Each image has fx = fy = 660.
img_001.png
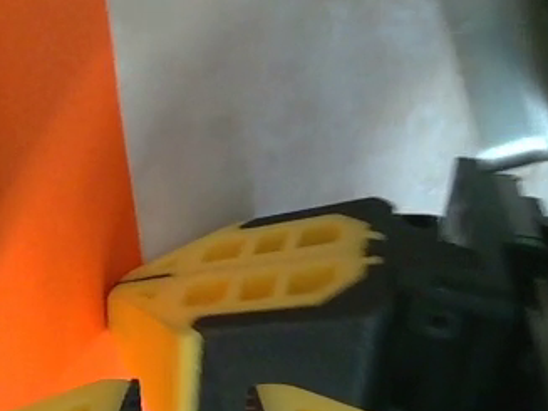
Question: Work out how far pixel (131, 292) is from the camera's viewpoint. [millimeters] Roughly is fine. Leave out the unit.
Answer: 152

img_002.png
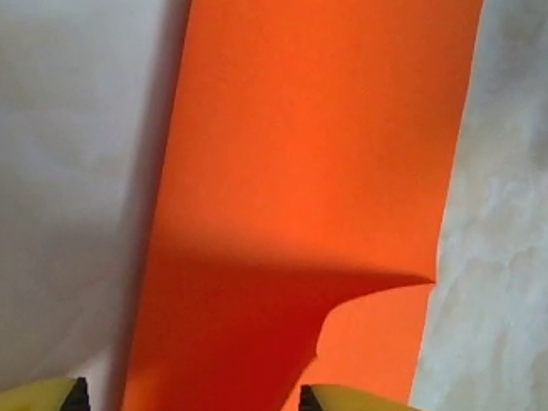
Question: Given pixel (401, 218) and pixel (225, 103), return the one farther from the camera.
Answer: pixel (401, 218)

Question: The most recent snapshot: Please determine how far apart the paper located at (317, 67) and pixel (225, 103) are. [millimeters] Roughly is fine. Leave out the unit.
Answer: 25

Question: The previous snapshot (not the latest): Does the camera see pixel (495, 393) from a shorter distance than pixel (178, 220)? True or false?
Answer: true

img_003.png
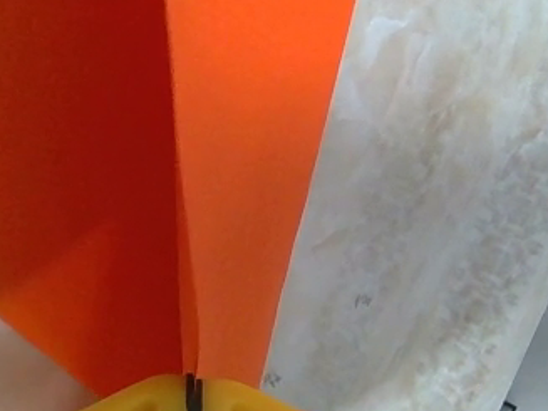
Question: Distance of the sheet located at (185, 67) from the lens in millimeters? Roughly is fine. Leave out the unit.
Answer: 106

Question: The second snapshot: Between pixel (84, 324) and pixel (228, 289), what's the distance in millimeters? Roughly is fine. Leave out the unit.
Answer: 29

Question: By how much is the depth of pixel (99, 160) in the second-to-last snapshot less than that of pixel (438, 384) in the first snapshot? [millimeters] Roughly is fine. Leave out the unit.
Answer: 36

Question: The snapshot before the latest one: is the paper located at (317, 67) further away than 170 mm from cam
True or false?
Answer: false

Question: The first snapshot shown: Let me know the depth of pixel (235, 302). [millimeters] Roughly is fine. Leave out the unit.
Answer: 136

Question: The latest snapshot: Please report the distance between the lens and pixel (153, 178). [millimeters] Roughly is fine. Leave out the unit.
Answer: 103

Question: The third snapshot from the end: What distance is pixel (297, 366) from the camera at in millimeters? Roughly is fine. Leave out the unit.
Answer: 125

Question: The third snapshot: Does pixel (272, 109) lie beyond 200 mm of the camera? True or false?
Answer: false

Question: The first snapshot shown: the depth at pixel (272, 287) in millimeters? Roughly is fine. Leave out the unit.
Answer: 141

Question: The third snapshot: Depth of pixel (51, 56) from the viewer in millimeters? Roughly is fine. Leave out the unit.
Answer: 84

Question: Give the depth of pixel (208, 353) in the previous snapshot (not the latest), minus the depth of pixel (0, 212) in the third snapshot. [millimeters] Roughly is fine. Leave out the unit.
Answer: 26

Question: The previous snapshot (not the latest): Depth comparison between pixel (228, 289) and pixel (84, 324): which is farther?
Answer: pixel (228, 289)

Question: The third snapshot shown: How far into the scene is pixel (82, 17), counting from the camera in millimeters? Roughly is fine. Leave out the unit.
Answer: 86

